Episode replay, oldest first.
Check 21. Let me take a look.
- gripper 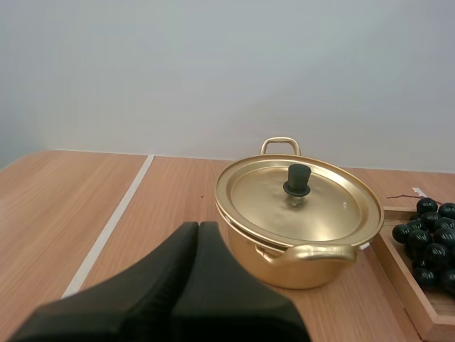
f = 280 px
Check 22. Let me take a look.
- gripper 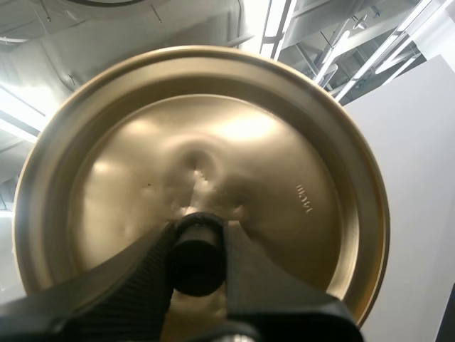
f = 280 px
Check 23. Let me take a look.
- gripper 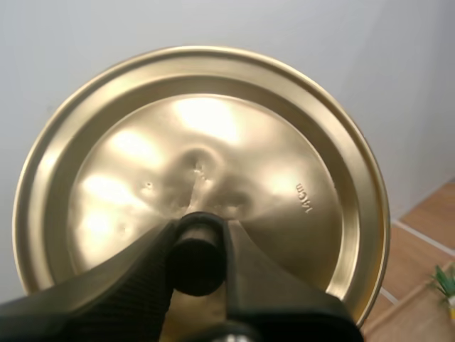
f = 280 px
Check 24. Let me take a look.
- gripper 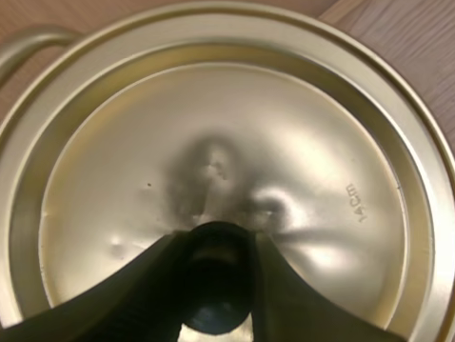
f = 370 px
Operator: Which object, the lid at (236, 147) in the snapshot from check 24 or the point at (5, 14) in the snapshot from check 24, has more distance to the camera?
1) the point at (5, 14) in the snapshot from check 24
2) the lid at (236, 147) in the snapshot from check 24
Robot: 1) the point at (5, 14) in the snapshot from check 24
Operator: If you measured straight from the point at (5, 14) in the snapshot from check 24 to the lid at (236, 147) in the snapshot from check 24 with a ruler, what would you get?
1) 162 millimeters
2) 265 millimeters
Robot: 1) 162 millimeters
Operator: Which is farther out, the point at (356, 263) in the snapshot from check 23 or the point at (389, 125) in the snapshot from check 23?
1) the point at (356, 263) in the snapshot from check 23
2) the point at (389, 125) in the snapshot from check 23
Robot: 2) the point at (389, 125) in the snapshot from check 23
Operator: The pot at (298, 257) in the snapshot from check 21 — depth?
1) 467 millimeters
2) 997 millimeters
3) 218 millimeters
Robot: 3) 218 millimeters
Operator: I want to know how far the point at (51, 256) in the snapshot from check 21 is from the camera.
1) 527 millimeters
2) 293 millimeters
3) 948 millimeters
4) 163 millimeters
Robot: 2) 293 millimeters
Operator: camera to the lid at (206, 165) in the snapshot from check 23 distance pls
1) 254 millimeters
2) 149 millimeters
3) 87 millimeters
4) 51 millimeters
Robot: 2) 149 millimeters
